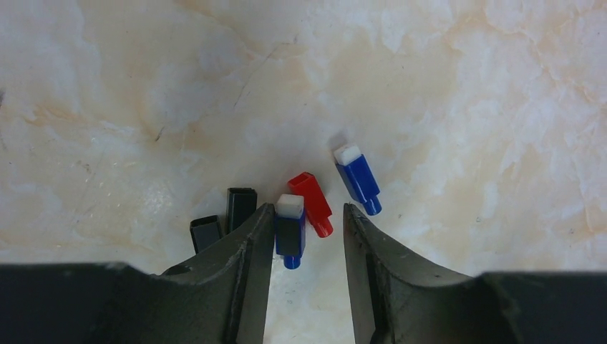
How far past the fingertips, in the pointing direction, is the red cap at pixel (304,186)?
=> 0.01 m.
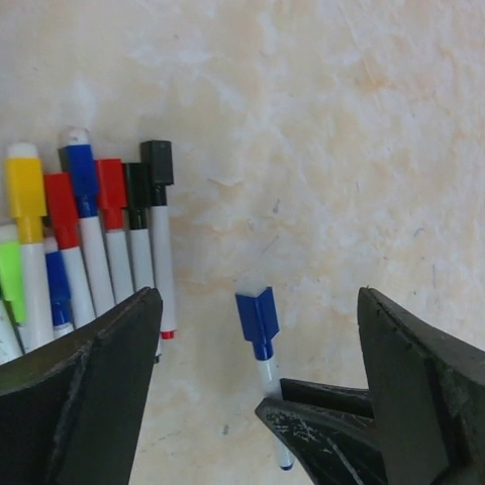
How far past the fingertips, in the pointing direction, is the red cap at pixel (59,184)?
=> 0.06 m.
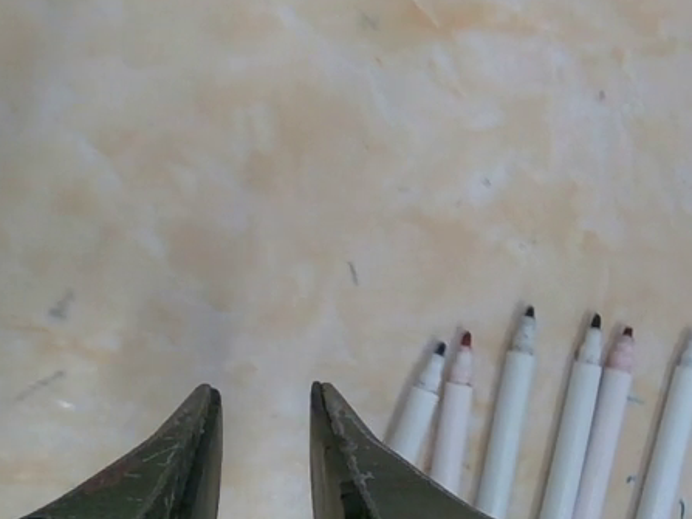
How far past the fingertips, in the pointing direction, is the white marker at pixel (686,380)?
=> 0.05 m.
